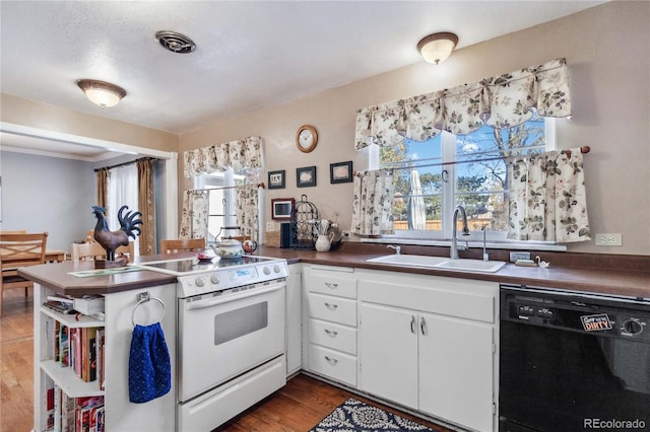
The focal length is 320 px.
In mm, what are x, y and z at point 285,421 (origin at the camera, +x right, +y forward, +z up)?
(-236, 1911, -1241)

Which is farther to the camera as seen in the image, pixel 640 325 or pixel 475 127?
pixel 475 127

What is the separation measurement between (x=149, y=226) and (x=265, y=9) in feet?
12.2

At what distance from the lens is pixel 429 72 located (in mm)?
2479

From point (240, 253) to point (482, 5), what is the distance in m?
2.19

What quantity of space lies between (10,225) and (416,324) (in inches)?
287

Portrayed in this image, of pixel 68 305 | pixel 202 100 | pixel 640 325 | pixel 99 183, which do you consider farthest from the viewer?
pixel 99 183

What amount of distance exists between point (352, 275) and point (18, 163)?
6.98m

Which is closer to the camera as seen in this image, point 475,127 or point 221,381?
point 221,381

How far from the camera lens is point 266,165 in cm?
356

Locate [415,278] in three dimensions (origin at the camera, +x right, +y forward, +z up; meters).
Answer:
(0.54, 1.88, -0.37)

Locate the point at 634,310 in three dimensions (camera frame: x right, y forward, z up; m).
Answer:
(1.27, 1.30, -0.39)

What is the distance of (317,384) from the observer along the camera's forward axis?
7.60 feet

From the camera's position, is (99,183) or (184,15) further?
(99,183)

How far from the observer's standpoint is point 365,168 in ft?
9.20

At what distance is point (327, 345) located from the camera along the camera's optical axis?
227cm

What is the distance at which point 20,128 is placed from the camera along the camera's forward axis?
314cm

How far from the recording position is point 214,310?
5.87 ft

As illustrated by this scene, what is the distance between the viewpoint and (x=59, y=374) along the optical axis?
159 centimetres

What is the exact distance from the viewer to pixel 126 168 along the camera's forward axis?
559 cm

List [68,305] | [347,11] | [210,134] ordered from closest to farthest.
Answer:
[68,305] → [347,11] → [210,134]

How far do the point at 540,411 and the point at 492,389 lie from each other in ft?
0.69

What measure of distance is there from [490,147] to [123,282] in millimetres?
2412
